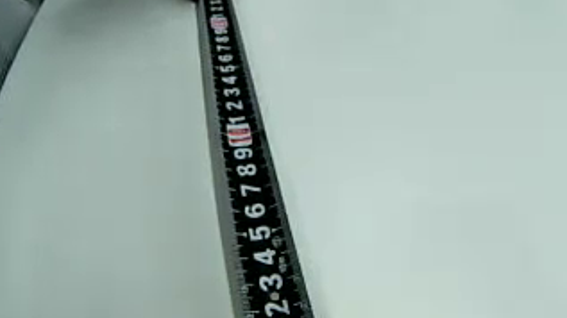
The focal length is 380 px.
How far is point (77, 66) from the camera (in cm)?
24.0
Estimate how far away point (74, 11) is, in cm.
29.6
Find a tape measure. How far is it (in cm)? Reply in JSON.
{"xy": [269, 288], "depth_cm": 12.9}
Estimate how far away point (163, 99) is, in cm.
21.0
